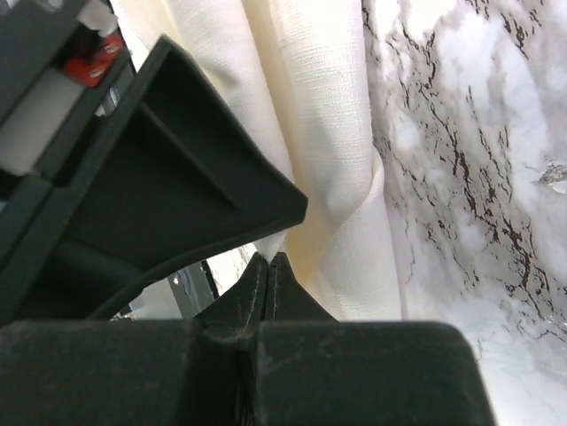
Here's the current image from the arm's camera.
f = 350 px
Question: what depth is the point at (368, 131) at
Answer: It's roughly 0.126 m from the lens.

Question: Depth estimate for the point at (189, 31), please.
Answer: Somewhere near 0.115 m.

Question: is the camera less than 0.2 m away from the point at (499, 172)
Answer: yes

